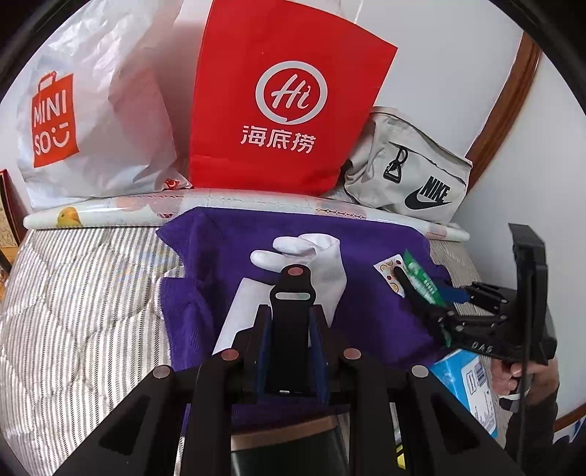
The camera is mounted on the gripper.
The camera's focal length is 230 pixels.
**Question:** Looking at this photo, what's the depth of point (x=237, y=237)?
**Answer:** 24.0 cm

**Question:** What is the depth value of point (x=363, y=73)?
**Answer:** 19.9 cm

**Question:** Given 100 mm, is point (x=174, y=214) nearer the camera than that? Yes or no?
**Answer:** no

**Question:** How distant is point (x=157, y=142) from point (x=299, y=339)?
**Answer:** 26.6 cm

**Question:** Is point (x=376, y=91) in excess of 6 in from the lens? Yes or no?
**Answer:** yes

